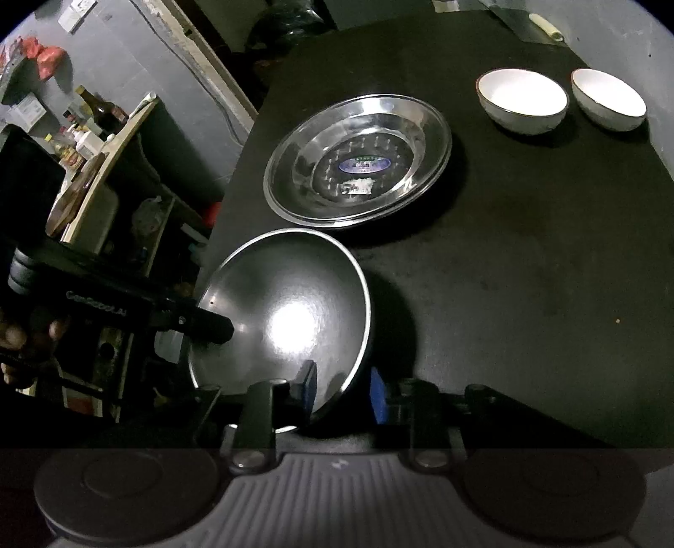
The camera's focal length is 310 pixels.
Distance of the spot at pixel (474, 56) from camera < 13 cm? Answer yes or no.
=> no
How far do you reckon the spot at pixel (509, 148) is from the spot at pixel (540, 202)? Roughly is fine.
=> approx. 7 cm
Work out how much farther the spot at pixel (403, 162) lies from the camera than the spot at pixel (540, 202) does. Roughly is fine.
=> approx. 4 cm
Work out how far the spot at pixel (466, 310) is from the camera's viewpoint. Roughly is fine.
=> approx. 19 cm
Can you measure the spot at pixel (464, 331) to the spot at pixel (474, 56)? Roughly is fine.
=> approx. 37 cm
In three-dimensional space, how far apart are the spot at pixel (466, 310) and the spot at pixel (403, 162)? Roughly is fine.
=> approx. 13 cm
